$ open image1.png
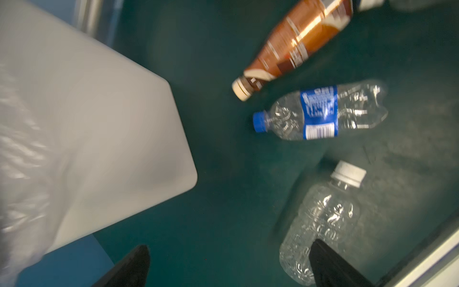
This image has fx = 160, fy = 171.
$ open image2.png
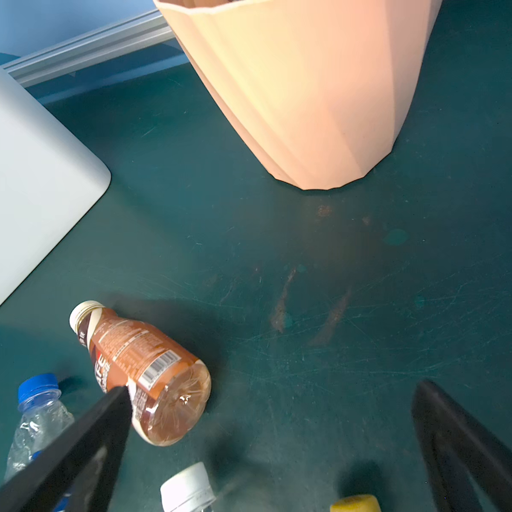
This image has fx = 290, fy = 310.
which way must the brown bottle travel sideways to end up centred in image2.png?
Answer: Right.
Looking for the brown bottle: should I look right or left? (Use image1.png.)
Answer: Right.
